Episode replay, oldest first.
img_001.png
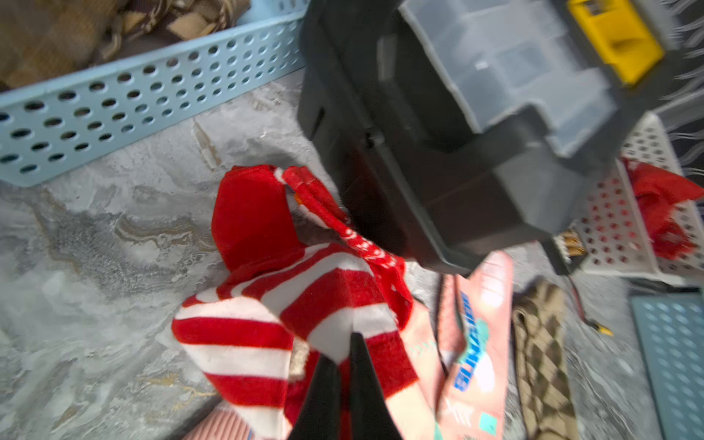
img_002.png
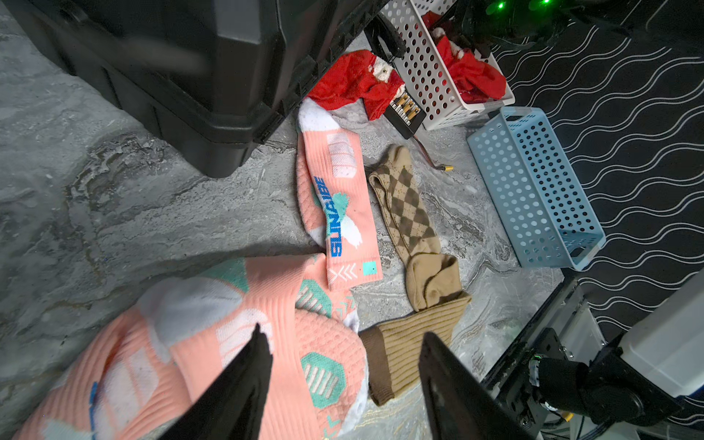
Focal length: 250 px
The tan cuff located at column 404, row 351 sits 11.4 inches from the camera.
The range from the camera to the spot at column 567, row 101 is 20.8 inches.
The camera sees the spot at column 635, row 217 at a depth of 18.7 inches.
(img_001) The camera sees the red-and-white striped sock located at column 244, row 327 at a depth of 6.0 inches.
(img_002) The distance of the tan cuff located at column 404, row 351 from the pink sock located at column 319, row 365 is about 4.5 inches.
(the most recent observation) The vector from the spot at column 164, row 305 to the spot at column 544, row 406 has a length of 20.0 inches.
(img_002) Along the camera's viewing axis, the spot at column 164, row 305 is 6.7 inches out.
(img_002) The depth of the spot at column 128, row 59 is 5.6 inches.
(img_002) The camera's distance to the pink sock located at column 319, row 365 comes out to 8.9 inches.
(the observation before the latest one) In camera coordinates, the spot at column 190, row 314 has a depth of 6.2 inches.
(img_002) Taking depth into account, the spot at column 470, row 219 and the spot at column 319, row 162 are 11.8 inches apart.
